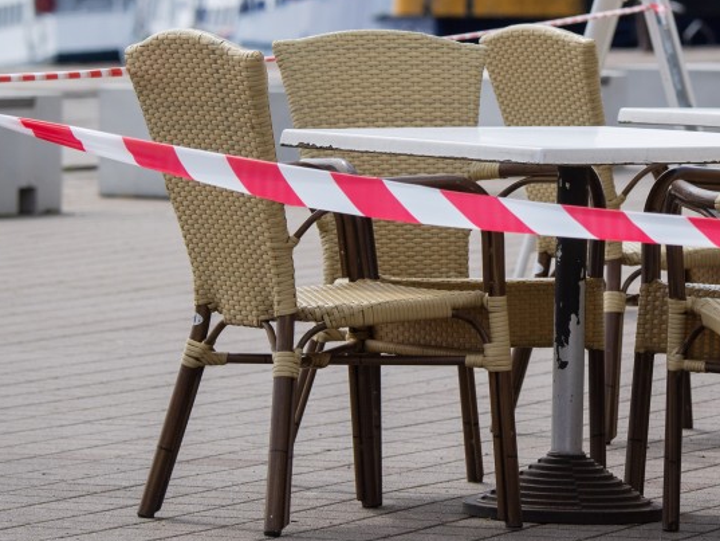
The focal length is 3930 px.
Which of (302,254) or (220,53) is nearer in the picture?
(220,53)

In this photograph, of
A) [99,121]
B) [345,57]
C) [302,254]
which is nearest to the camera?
[345,57]

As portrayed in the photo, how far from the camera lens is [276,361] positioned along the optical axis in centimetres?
825

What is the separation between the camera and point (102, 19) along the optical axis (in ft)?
262

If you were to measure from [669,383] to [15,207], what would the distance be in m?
13.3

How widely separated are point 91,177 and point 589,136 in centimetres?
1725

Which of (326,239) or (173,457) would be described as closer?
(173,457)

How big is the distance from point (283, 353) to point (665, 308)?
3.58 feet

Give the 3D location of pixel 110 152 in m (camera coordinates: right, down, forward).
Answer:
(-0.49, -0.23, 7.82)

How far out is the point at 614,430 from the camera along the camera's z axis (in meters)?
10.3

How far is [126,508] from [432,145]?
1190mm

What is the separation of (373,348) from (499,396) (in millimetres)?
377

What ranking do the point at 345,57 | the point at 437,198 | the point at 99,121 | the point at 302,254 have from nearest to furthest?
the point at 437,198
the point at 345,57
the point at 302,254
the point at 99,121

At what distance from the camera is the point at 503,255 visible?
837 cm

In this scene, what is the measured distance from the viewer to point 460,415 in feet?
34.8

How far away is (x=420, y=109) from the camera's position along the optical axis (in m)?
10.00

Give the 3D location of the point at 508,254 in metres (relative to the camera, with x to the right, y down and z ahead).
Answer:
(0.58, -0.06, 15.46)

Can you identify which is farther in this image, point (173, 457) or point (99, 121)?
point (99, 121)

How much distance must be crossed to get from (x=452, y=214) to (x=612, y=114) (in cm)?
1748

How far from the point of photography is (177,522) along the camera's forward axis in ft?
27.9

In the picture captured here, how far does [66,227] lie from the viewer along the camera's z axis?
20.2m

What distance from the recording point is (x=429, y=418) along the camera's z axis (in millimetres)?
10825

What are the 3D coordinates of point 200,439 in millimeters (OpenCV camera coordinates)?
(-414, 439, 10266)
